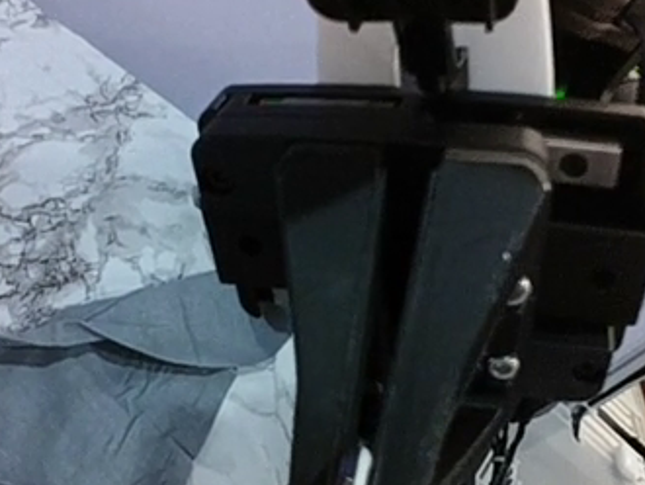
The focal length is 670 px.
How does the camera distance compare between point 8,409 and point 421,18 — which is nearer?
point 421,18

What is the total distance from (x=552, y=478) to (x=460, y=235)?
701 mm

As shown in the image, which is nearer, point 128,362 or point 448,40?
point 448,40

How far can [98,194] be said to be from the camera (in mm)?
506

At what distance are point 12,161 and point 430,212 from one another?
1.442ft

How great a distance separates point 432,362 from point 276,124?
0.057m

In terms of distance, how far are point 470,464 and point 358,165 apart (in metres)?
0.062

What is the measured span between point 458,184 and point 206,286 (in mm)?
399

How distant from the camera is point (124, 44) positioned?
2.321 feet

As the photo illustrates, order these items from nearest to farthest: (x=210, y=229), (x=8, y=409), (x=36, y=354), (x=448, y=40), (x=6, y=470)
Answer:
(x=448, y=40) → (x=210, y=229) → (x=6, y=470) → (x=8, y=409) → (x=36, y=354)

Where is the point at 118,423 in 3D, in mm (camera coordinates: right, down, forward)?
(-122, 106, 372)

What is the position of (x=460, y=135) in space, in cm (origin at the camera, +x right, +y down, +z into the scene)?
(2.5, -2.0, 12.0)

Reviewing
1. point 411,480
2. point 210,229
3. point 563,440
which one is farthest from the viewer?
point 563,440

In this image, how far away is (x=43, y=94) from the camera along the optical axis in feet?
1.765

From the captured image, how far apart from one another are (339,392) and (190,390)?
352 mm

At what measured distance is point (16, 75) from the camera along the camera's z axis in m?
0.531

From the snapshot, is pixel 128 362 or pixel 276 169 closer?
pixel 276 169

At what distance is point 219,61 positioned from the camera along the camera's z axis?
702 mm

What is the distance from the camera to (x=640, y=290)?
0.135m

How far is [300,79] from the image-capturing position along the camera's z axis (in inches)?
27.36

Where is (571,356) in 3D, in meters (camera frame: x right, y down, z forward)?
(0.057, 0.025, 0.144)

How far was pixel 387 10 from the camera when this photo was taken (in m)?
0.102

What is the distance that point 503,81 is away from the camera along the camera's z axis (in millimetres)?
135
